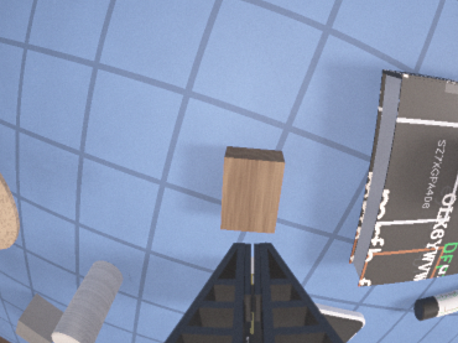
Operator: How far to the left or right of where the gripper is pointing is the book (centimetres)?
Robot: right by 9.2 cm
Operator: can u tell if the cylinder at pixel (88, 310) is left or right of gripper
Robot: left
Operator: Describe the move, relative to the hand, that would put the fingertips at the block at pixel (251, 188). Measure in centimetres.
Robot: left by 0.0 cm / up by 0.2 cm / forward by 4.6 cm
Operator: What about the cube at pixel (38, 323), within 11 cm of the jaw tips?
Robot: no
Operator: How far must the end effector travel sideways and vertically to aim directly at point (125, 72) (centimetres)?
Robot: left by 6.1 cm / up by 5.6 cm
